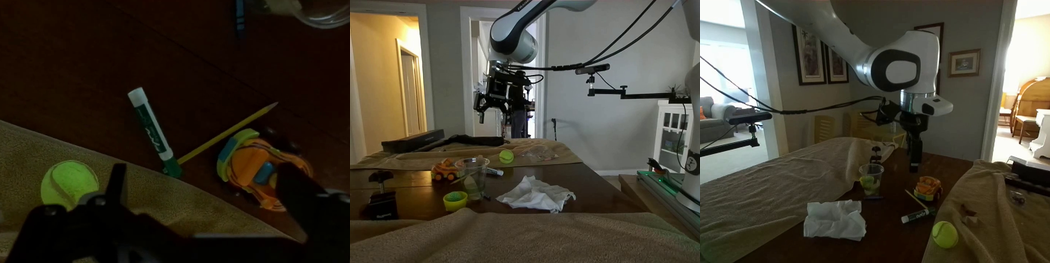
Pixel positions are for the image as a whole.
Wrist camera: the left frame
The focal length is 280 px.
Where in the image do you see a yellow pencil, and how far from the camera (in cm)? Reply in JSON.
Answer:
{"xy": [229, 132], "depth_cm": 37.3}

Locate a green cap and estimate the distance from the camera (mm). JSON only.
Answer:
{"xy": [173, 167], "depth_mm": 349}

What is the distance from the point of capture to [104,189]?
350 mm

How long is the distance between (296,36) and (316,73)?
59mm

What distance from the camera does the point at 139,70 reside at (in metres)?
0.324

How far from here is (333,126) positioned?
1.347 feet

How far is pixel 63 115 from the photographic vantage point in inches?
12.52

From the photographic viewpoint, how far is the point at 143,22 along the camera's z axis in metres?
0.310

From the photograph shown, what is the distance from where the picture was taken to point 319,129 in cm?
40.8

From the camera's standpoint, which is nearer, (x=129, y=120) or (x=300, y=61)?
(x=129, y=120)

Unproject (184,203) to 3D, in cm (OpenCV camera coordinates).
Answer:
(1.3, 9.7, 37.7)

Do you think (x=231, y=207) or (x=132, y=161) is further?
(x=231, y=207)

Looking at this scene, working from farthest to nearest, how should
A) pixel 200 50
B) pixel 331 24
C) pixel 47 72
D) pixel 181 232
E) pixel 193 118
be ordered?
pixel 181 232
pixel 193 118
pixel 200 50
pixel 47 72
pixel 331 24

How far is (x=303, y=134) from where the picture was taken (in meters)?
0.403

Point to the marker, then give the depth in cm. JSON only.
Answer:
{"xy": [152, 129], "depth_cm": 32.9}

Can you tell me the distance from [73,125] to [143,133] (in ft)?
0.278

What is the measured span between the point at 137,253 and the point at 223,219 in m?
0.343

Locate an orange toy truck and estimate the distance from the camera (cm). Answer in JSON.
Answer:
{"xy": [249, 163], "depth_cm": 33.4}

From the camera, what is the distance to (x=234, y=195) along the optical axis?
40.3 cm

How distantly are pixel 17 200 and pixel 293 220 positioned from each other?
0.397 m

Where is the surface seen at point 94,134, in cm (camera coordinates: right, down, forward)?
(-9.8, 0.4, 33.3)
